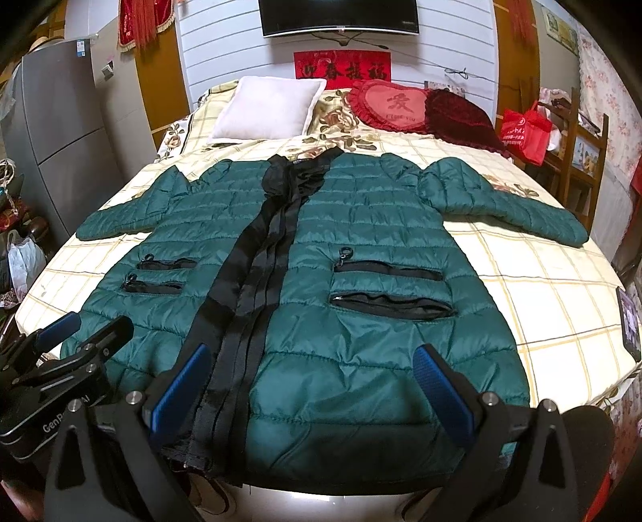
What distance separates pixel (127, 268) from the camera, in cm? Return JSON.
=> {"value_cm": 27}
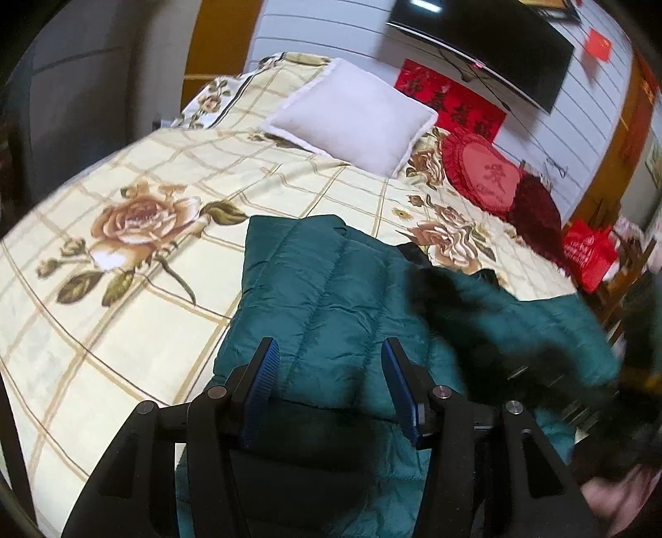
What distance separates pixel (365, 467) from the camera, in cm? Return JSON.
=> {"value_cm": 13}
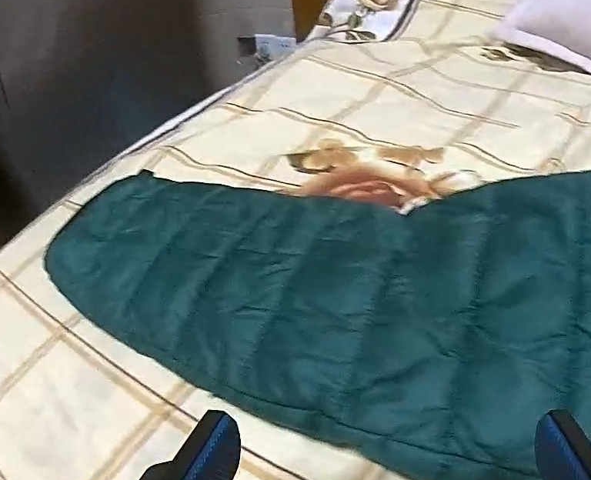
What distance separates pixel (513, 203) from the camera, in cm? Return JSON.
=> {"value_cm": 22}
